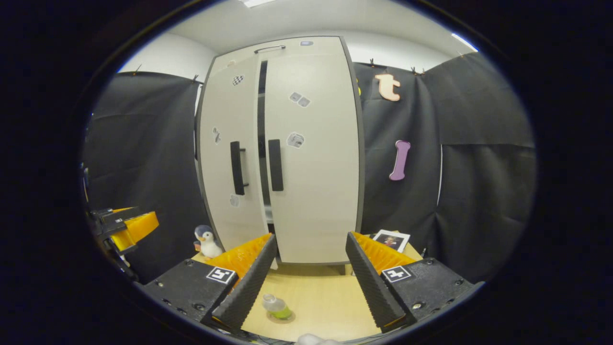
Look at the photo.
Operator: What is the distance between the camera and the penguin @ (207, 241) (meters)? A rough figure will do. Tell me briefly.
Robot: The penguin @ (207, 241) lies at roughly 0.55 m from the camera.
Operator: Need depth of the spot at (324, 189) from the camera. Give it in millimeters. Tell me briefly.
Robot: The spot at (324, 189) sits 408 mm from the camera.
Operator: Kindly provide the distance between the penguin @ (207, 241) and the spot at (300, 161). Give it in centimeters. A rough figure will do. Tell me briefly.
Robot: Between the penguin @ (207, 241) and the spot at (300, 161), the distance is 63 cm.
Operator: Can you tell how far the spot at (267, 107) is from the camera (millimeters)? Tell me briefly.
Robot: The range from the camera to the spot at (267, 107) is 364 mm.
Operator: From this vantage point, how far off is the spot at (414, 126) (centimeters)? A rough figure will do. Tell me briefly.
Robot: The range from the camera to the spot at (414, 126) is 81 cm.
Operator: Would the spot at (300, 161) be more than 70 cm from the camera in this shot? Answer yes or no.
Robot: No
